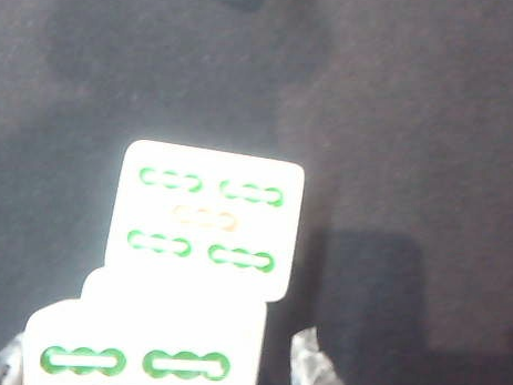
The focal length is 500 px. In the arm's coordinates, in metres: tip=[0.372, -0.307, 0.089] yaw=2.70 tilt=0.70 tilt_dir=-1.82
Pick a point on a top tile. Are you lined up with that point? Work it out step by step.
Top tile: at (144, 365)
Spot straight below the gripper: (159, 363)
Offset right in the image ≈ -0.003 m
Offset up in the image ≈ -0.001 m
Image right, in the arm's axes = (cos(yaw), sin(yaw)) = (cos(2.70), sin(2.70)) = (-0.904, 0.427)
Image up, in the arm's axes = (-sin(yaw), cos(yaw)) = (-0.427, -0.904)
Move = offset right × image right + offset up × image up = -0.003 × (-0.904, 0.427) + (-0.001) × (-0.427, -0.904) = (0.003, 0.000) m
Target = tip + move = (0.372, -0.307) + (0.003, 0.000) = (0.375, -0.307) m
Distance to move = √(0.003² + 0.000²) = 0.003 m
Lined up (within 0.02 m)? 0.003 < 0.02, so yes
